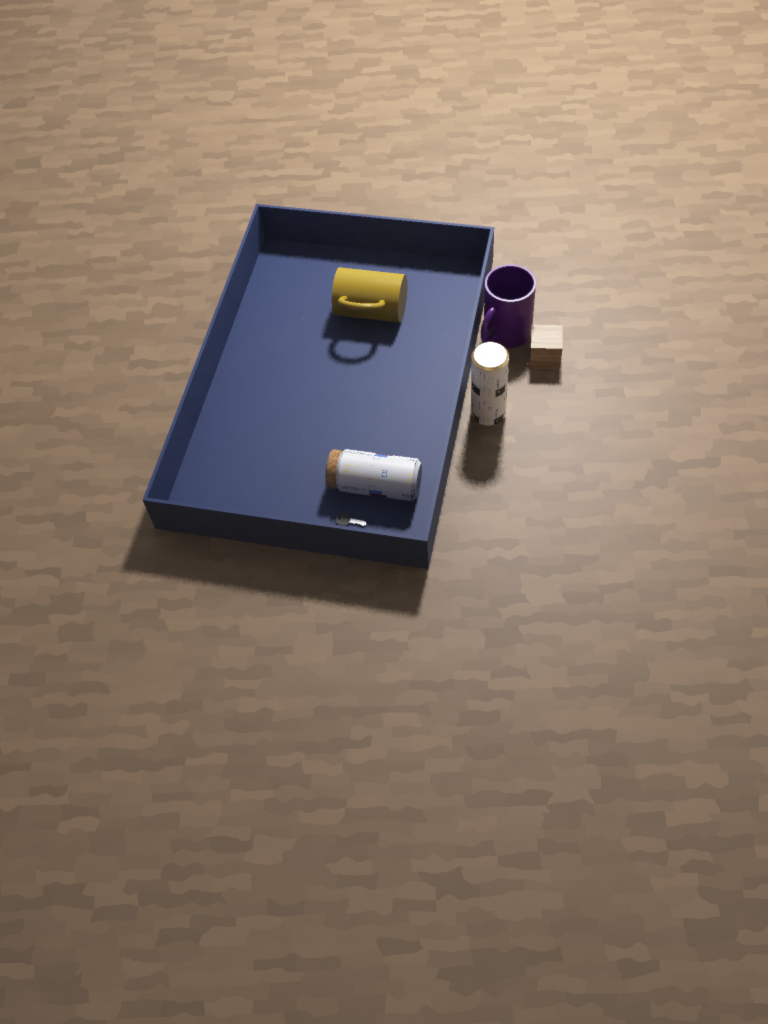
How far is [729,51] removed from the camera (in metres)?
2.086

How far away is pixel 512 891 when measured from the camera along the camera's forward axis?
4.161 feet

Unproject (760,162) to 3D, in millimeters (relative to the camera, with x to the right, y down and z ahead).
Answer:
(660, -613, 1913)

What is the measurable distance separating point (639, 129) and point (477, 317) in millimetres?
580

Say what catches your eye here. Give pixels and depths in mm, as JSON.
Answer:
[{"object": "jar", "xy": [374, 474], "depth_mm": 1528}]

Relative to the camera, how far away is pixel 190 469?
162.1 centimetres

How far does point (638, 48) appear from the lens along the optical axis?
210.7 centimetres

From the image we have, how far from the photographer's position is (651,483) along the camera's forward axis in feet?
5.129

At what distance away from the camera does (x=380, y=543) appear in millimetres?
1475

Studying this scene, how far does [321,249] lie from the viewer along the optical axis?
185.6 cm

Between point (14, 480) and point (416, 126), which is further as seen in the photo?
point (416, 126)

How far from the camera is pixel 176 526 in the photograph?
1.552 meters

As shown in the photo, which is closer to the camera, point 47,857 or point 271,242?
point 47,857

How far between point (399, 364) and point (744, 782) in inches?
31.26

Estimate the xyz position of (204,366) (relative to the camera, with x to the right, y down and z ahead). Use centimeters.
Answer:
(-27.4, -22.2, 166.7)

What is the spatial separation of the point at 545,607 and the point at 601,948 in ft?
1.425

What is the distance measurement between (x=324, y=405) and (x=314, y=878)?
2.323ft

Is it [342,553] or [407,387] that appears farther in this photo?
[407,387]
